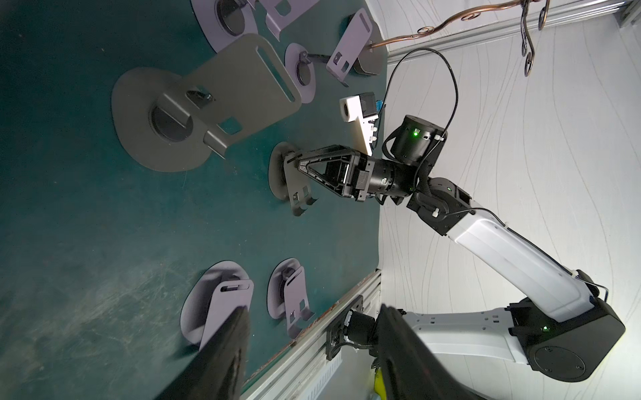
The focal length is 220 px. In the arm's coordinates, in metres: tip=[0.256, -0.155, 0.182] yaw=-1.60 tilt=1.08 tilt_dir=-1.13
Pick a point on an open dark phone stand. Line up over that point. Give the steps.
Open dark phone stand: pixel (222, 100)
Going straight down, the gripper lands at: (137, 252)
Gap right in the image ≈ 0.025 m
Gap up in the image ≈ 0.108 m
Image right, in the arm's axes = (cos(yaw), sin(yaw)) = (cos(-1.60), sin(-1.60)) = (-0.029, -1.000)
Image up, in the arm's axes = (-sin(yaw), cos(yaw)) = (1.000, -0.029)
Move = gap right * image right + gap up * image up = 0.025 * (-0.029, -1.000) + 0.108 * (1.000, -0.029) = (0.107, -0.028) m
Goal = tip + move = (0.256, -0.155) + (0.107, -0.028) = (0.363, -0.183) m
Distance to move = sqrt(0.107^2 + (-0.028)^2) = 0.111 m
Lined up to begin with (within 0.02 m)? 0.111 >= 0.02, so no
